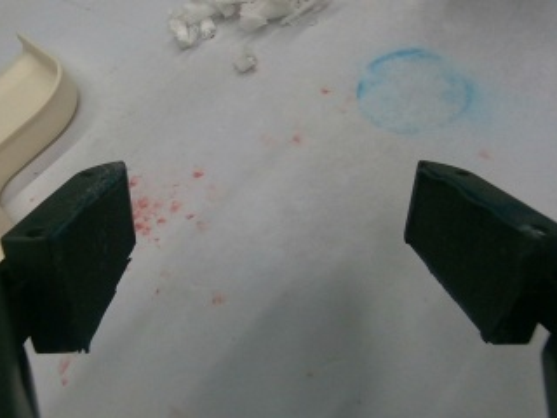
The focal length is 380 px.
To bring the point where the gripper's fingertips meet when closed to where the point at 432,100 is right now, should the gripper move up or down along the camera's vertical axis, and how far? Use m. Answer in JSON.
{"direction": "up", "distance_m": 0.040}

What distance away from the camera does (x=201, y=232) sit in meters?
0.151

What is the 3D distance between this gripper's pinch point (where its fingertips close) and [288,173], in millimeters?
51

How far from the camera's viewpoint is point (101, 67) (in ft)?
0.731

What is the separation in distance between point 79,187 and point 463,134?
13.6 centimetres

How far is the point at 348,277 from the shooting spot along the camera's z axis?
0.131 metres

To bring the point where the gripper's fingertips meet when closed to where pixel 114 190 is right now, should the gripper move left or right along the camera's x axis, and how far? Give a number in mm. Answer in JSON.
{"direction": "left", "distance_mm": 38}

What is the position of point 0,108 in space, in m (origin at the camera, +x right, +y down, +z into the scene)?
(-0.174, -0.063, 0.223)

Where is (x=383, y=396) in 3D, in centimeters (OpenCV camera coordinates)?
(3.1, 5.5, 11.2)

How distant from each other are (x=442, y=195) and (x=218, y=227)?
0.087 m

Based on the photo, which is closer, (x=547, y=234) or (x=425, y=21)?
(x=547, y=234)

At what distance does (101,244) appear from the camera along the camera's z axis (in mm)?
86

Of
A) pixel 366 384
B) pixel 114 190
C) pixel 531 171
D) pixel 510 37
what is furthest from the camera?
pixel 510 37

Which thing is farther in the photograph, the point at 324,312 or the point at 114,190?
the point at 324,312

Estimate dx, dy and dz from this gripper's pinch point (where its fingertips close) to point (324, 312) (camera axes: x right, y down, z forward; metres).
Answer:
(0.018, 0.039, 0.019)

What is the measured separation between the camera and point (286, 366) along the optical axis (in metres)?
0.121

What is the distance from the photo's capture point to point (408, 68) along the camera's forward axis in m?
0.171

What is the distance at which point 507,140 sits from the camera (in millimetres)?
145

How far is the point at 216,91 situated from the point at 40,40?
0.538 ft

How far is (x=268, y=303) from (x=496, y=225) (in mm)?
78

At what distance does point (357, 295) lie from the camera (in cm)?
12.8

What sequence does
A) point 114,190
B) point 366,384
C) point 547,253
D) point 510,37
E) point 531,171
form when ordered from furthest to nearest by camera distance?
1. point 510,37
2. point 531,171
3. point 366,384
4. point 114,190
5. point 547,253

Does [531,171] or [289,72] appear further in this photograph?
[289,72]

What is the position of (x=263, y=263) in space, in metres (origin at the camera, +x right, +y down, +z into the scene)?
(-0.006, 0.020, 0.139)

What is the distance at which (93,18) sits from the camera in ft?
0.837

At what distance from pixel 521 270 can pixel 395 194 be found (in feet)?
0.237

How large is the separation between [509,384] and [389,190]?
0.070 m
